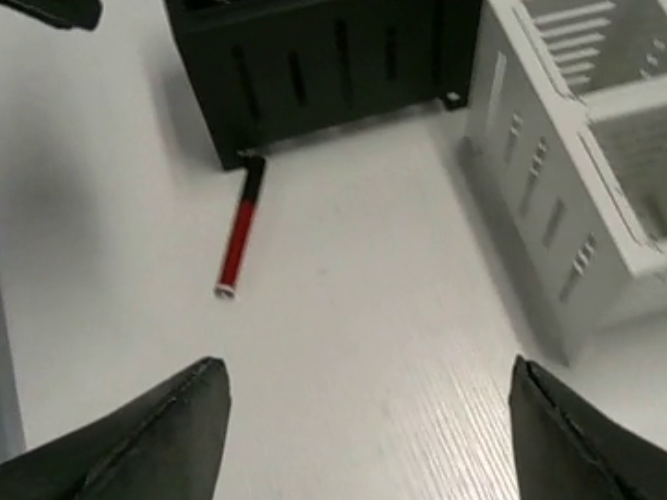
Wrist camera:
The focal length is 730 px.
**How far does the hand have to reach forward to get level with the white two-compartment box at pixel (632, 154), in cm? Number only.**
24.0

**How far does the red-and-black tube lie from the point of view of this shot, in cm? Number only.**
48.1

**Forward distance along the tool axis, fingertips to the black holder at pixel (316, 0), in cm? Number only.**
30.3

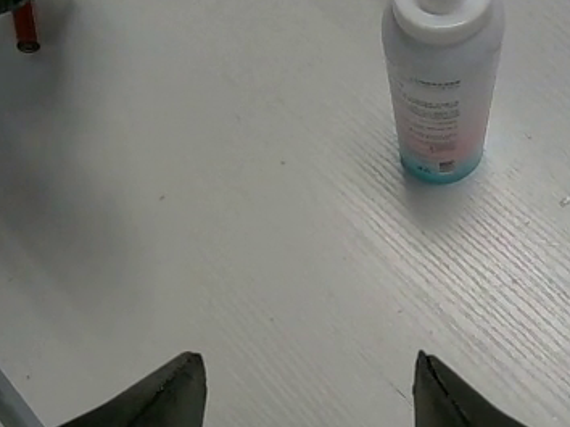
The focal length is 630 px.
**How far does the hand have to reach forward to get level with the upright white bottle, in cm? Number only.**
11.9

